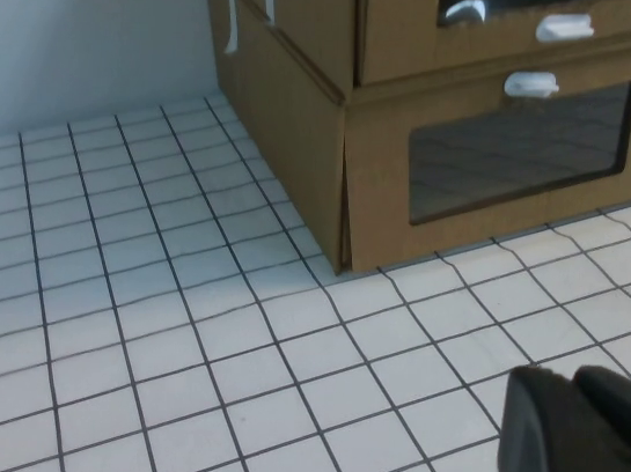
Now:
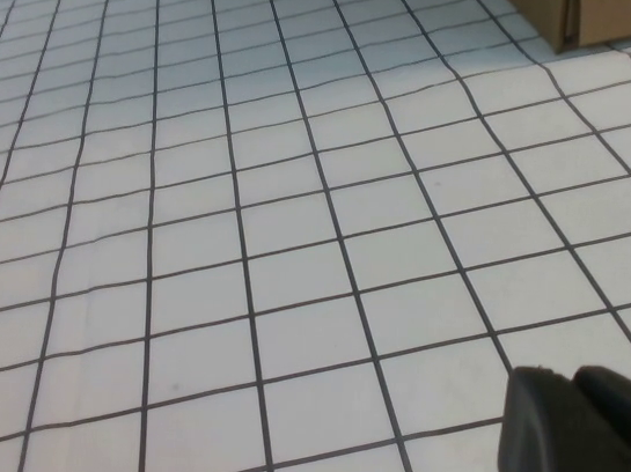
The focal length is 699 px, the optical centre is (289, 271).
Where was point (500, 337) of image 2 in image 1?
out of view
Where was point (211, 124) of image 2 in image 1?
[30, 349]
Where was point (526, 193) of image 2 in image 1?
[313, 430]
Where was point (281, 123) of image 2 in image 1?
[101, 348]
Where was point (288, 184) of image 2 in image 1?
[109, 423]
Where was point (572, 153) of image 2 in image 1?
[349, 385]
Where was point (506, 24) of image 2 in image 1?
[296, 238]
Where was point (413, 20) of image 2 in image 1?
[219, 229]
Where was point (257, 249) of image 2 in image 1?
out of view
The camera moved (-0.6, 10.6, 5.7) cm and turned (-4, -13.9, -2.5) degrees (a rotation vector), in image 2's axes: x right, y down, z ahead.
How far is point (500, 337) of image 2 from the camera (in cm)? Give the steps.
In image 1: out of view, so can't triangulate
Estimated depth ≈ 28.1 cm
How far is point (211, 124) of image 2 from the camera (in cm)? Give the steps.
In image 1: (30, 349)
Lens distortion: small
Corrected for the turn = (30, 349) rotated by (4, 13.9, 2.5) degrees = (209, 290)
Disparity in y = 290 − 124 = 166 px
Pixels from centre = 290 − 271 = 19 px
Depth = (focal length × move down − pixels from centre × move ahead) ÷ disparity = (699 × 10.6 − 19 × 5.7) ÷ 166 = (7409.4 − 108.3) ÷ 166 = 7301.1 ÷ 166 = 44.0 cm
